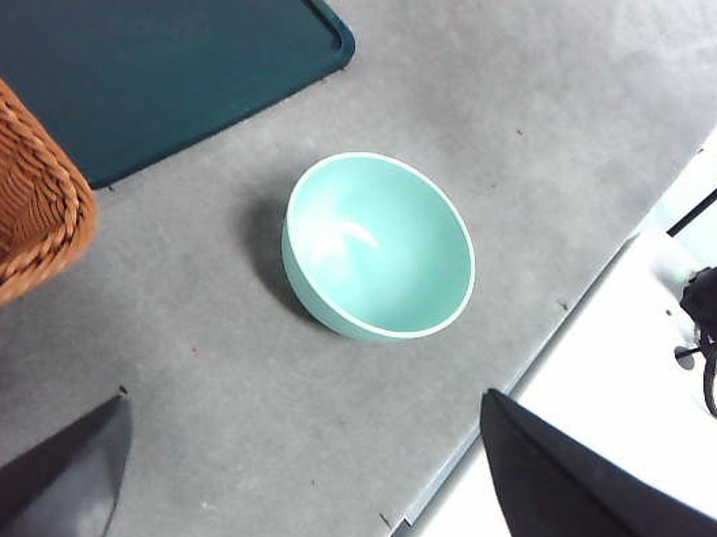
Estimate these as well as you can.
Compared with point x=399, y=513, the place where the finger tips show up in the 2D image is higher.
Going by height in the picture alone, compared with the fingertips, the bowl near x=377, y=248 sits higher.
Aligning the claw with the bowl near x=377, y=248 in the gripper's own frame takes 46 millimetres right and 66 millimetres down.
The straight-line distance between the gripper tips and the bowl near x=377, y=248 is 301 millimetres.
